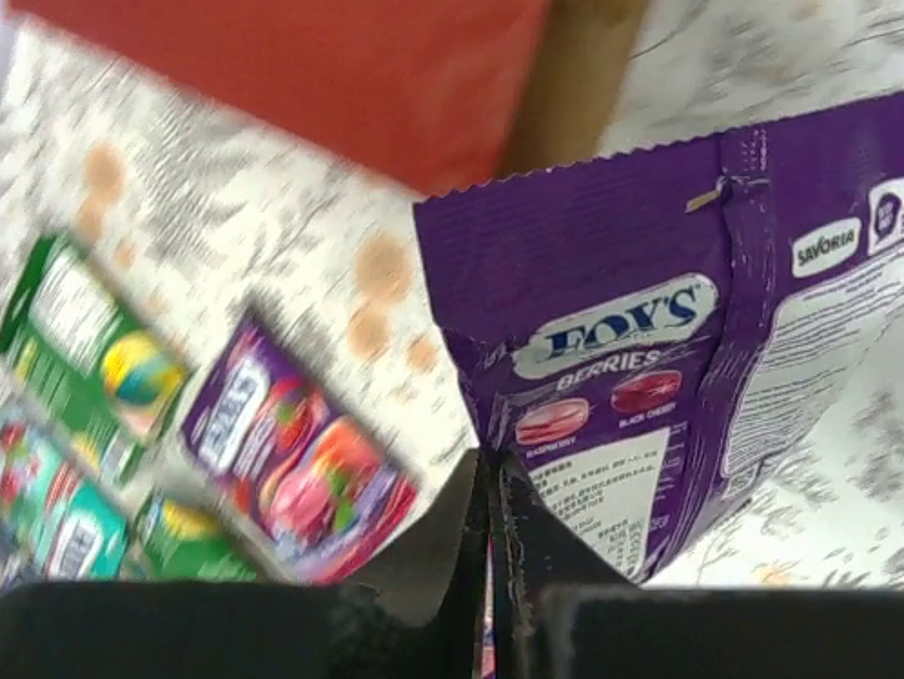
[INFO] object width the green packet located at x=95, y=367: 157 mm
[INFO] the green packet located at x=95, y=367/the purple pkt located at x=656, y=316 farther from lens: The green packet
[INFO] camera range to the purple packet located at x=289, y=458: 453 mm
